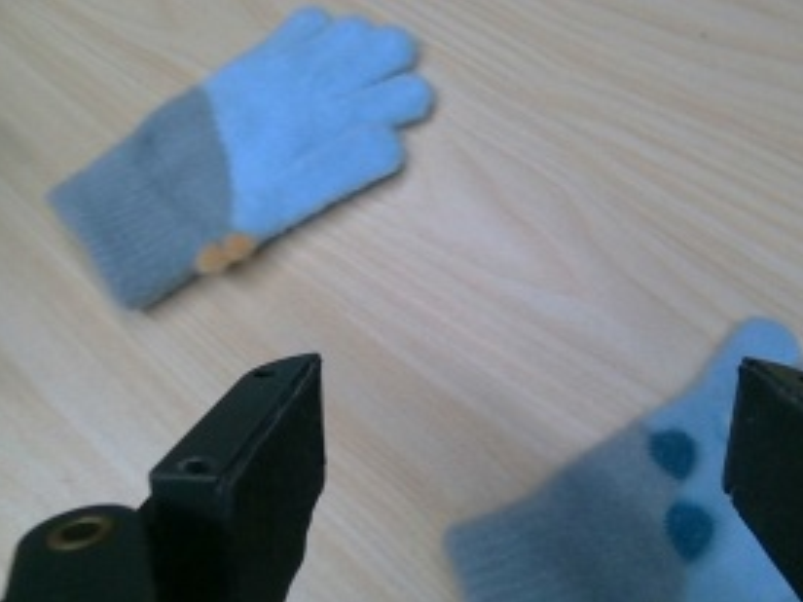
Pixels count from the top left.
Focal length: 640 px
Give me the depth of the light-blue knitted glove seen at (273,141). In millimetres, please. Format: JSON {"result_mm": 218}
